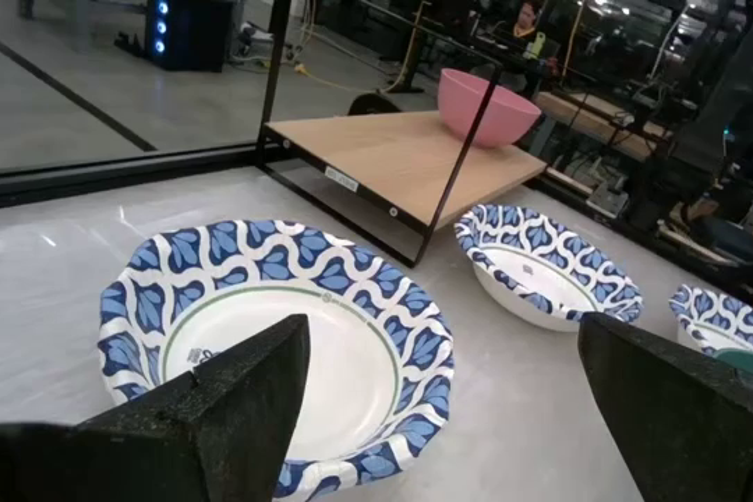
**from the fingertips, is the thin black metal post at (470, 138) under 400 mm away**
Yes.

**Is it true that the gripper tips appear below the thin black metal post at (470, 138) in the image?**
Yes.

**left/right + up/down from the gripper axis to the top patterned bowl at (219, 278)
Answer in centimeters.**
12 cm to the left / 5 cm down.

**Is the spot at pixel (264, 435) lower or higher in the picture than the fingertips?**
Lower.

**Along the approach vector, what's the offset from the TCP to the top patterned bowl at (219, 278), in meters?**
0.16 m.

